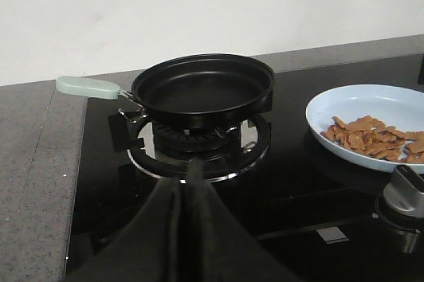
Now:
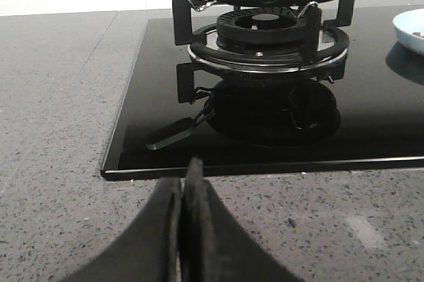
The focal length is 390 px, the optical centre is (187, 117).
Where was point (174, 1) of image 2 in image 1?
[110, 117]
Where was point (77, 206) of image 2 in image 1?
out of view
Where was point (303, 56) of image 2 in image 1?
[229, 166]
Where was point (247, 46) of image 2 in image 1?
[181, 153]
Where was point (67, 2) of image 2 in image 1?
[2, 77]
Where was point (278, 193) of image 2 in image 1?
out of view
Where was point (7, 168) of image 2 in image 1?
out of view
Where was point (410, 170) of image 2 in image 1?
out of view
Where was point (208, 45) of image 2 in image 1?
[145, 148]
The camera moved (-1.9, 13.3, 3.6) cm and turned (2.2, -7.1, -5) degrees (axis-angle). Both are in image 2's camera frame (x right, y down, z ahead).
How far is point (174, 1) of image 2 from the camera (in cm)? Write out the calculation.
Same point in image 1: (110, 117)
Lens distortion: small
With the camera's turn undone = (110, 117) rotated by (-2.2, 7.1, 5) degrees = (159, 127)
Disparity in y = 127 - 1 = 126 px
Pixels from centre = 127 - 117 = 10 px
Depth = (focal length * move down - pixels from centre * move ahead) / disparity = (390 * 13.3 - 10 * 3.6) / 126 = (5187 - 36) / 126 = 5151 / 126 = 40.9 cm
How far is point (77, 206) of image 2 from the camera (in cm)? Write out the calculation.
Same point in image 1: out of view, so can't triangulate
Depth ≈ 22.5 cm
